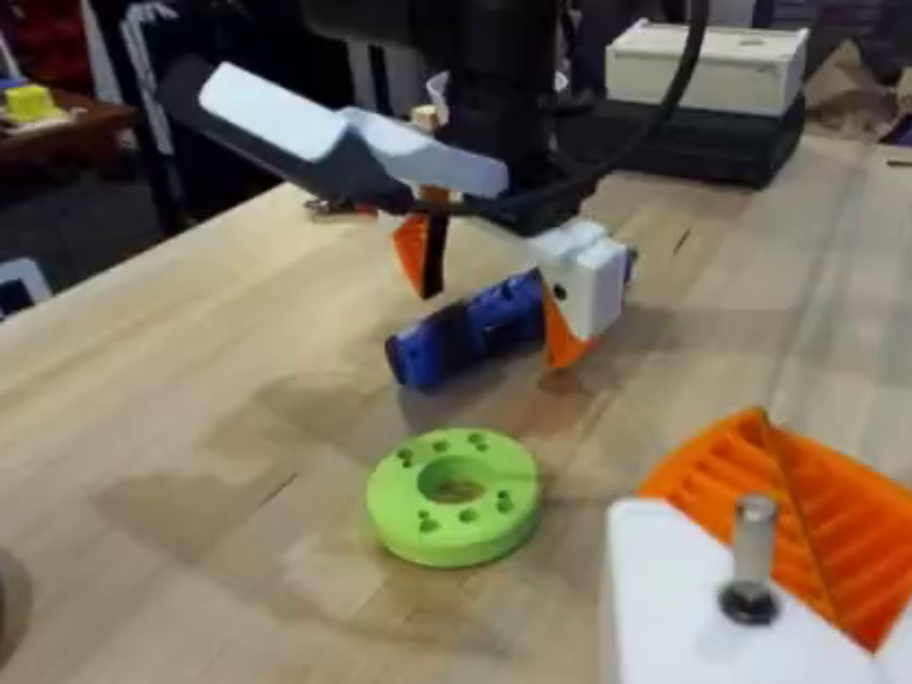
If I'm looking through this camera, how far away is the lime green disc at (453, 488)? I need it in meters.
Close to 0.423 meters.
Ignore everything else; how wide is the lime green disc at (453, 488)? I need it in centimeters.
My estimate is 8.5 centimeters.
